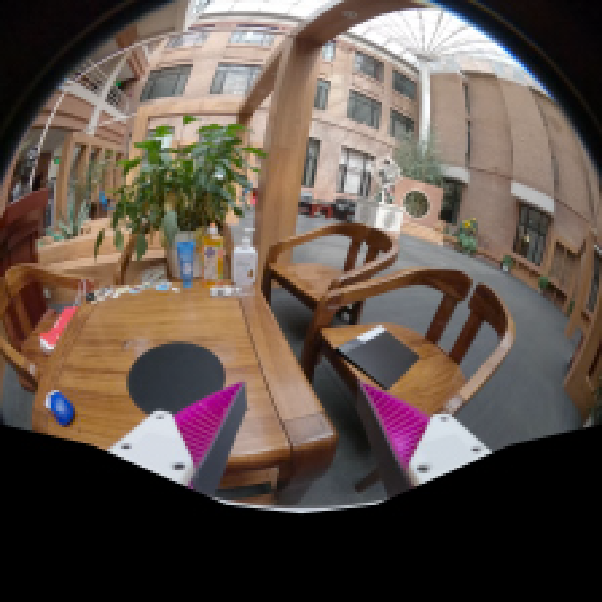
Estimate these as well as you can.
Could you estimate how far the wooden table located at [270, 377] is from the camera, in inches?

~17.7 inches.

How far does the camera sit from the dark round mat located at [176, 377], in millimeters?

~398 millimeters.

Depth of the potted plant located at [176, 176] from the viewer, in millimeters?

~930 millimeters.

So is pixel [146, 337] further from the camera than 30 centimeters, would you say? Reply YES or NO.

YES.

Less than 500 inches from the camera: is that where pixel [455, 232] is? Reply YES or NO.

YES.

